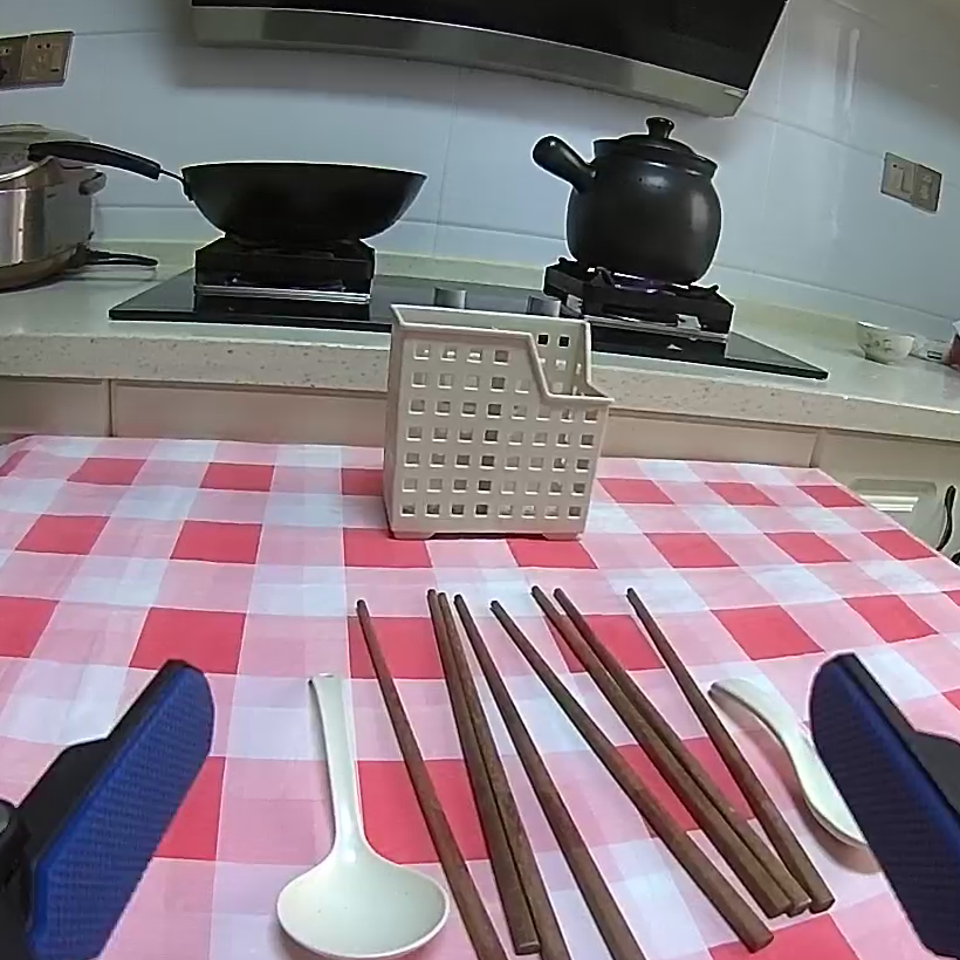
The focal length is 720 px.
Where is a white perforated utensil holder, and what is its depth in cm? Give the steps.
Location: (499, 415)
Edges: (388, 420), (603, 432)
Apparent span = sqrt((603 - 388)^2 + (432 - 420)^2) = 215 px
Real span ≈ 14.5 cm
Depth = focal length * real span / apparent span = 720 * 14.5 / 215 = 48.6 cm
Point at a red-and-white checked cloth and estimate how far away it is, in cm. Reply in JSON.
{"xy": [95, 562], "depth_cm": 39.2}
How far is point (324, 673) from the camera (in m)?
0.34
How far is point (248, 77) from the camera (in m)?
0.99
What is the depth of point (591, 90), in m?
1.12
